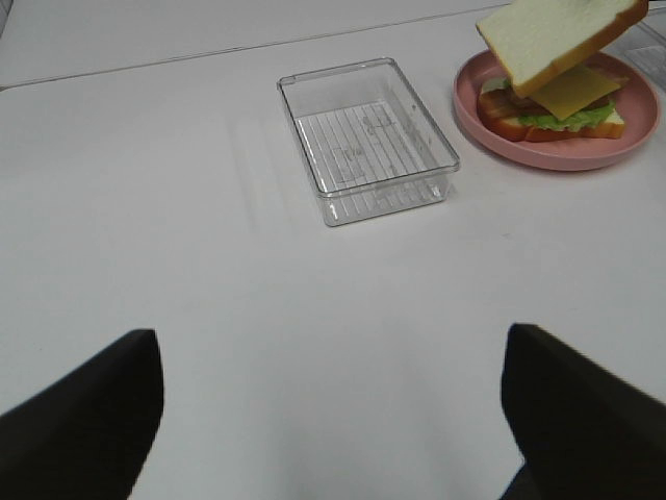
[INFO] the spot at pixel (445, 272) depth estimate: 17.3 inches.
[INFO] the spot at pixel (44, 425) depth estimate: 3.1 inches.
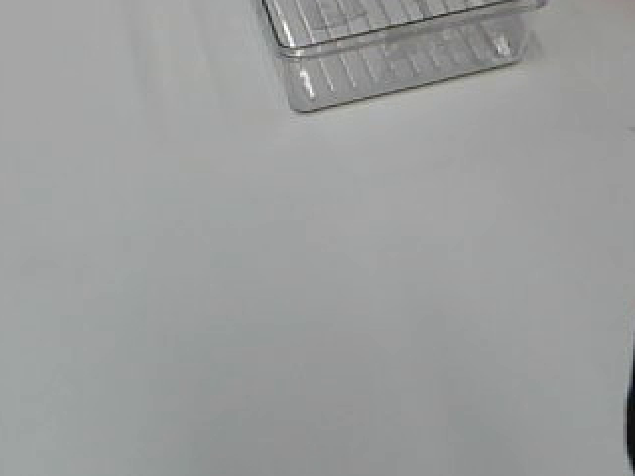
[INFO] the spot at pixel (399, 137) depth estimate: 18.3 inches.
[INFO] the spot at pixel (213, 22) depth estimate: 20.1 inches.
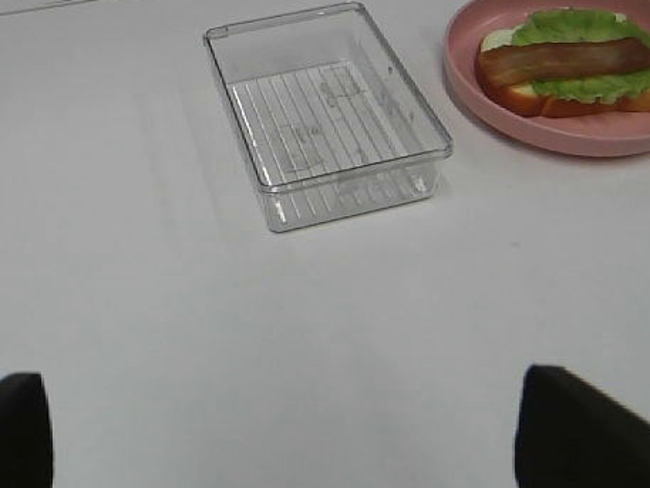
[INFO] the spot at pixel (637, 283) depth estimate: 17.9 inches.
[INFO] the spot at pixel (171, 17) depth estimate: 25.4 inches.
